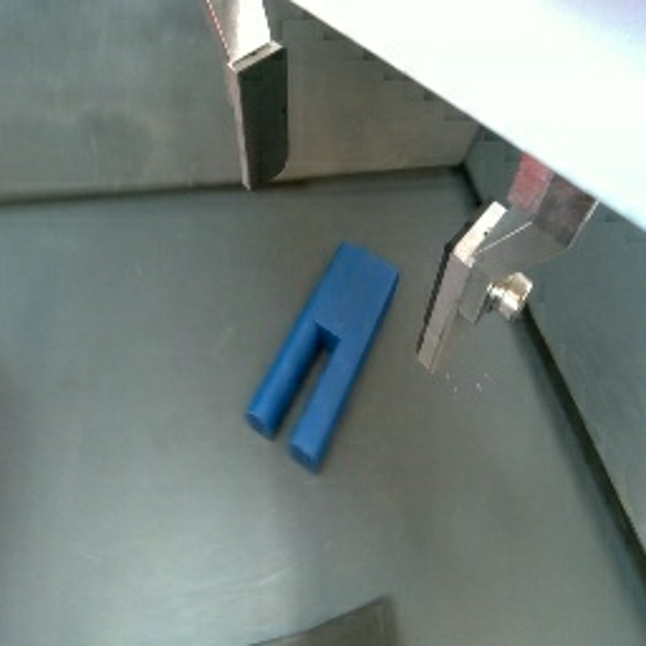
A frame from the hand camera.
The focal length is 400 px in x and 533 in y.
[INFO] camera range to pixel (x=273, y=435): 193 millimeters
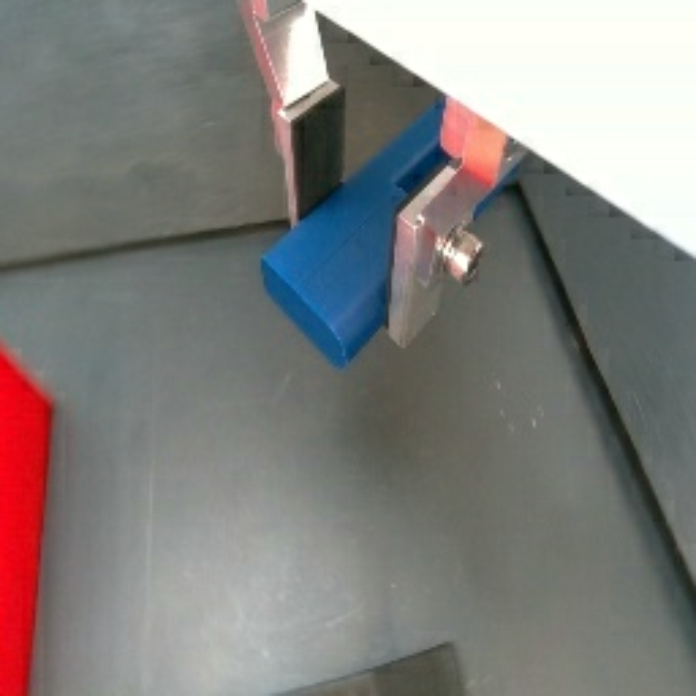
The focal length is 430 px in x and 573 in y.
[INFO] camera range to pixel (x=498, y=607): 196 millimeters
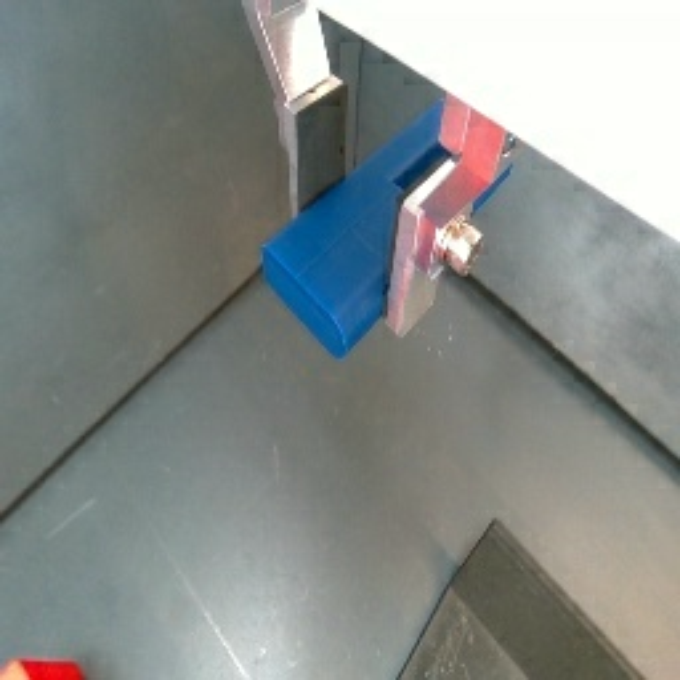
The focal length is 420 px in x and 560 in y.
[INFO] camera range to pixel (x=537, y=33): 64 millimeters
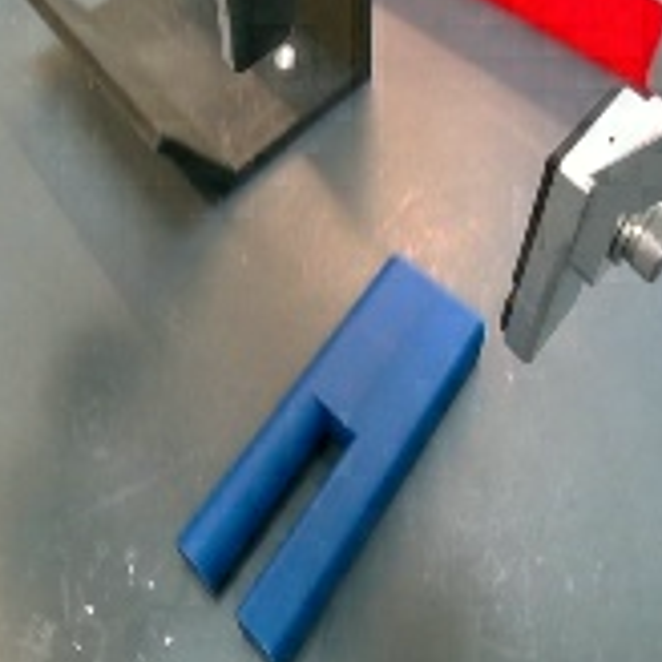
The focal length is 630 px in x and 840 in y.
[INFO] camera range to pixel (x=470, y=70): 282 millimeters
